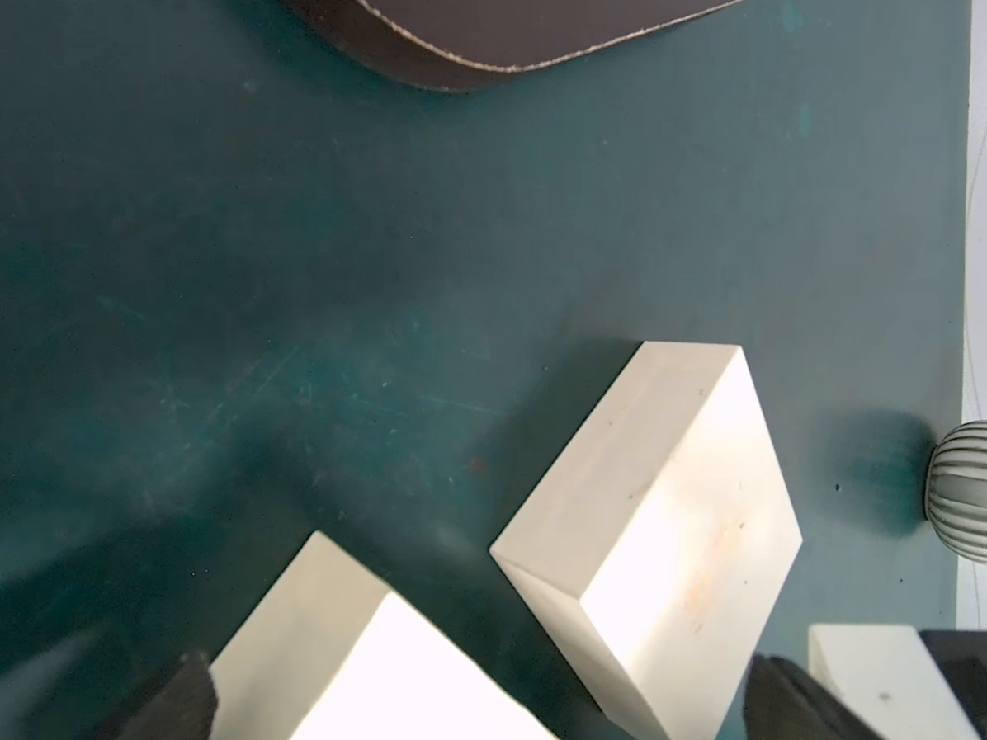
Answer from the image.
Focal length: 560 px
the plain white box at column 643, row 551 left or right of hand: right
